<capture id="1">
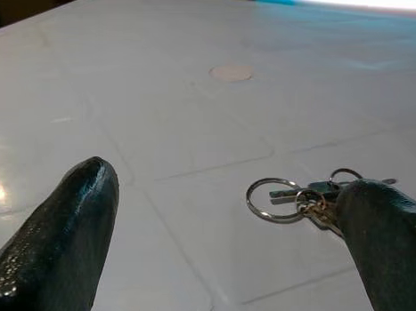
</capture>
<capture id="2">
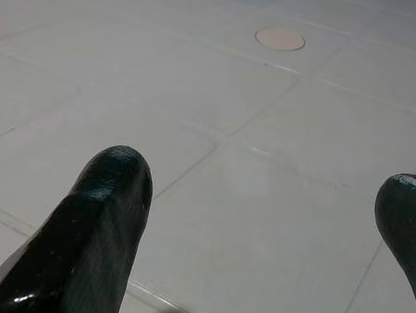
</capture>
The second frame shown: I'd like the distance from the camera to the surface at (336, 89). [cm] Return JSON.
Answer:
{"value_cm": 28.5}
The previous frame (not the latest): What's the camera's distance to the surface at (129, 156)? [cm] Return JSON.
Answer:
{"value_cm": 26.4}
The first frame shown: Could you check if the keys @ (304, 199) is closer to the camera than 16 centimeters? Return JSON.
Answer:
{"value": false}
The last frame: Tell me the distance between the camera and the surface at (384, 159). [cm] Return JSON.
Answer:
{"value_cm": 22.6}
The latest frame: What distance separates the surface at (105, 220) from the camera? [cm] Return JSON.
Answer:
{"value_cm": 7.2}
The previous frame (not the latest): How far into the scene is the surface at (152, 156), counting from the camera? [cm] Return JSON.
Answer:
{"value_cm": 26.4}
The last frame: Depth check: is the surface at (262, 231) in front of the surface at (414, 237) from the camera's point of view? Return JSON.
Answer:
{"value": false}
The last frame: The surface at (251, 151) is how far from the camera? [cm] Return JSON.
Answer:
{"value_cm": 22.4}
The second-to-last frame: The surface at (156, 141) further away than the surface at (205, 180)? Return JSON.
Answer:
{"value": true}
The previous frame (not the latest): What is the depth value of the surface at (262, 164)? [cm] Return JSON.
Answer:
{"value_cm": 25.7}
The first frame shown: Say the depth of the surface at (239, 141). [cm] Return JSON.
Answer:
{"value_cm": 28.4}
